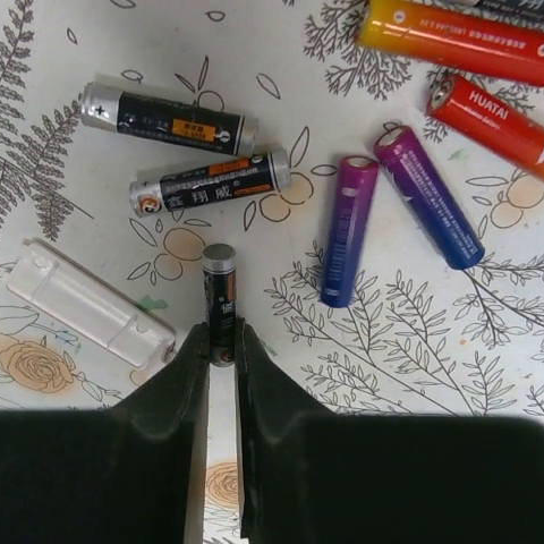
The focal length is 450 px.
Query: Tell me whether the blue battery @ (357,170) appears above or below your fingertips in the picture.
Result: above
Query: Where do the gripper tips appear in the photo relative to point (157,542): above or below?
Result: above
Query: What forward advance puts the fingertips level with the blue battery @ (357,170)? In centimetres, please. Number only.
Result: 0.9
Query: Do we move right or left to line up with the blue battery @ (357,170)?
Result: right
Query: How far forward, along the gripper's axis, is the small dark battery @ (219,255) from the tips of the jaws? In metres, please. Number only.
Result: 0.006
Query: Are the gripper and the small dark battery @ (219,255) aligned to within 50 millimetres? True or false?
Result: true
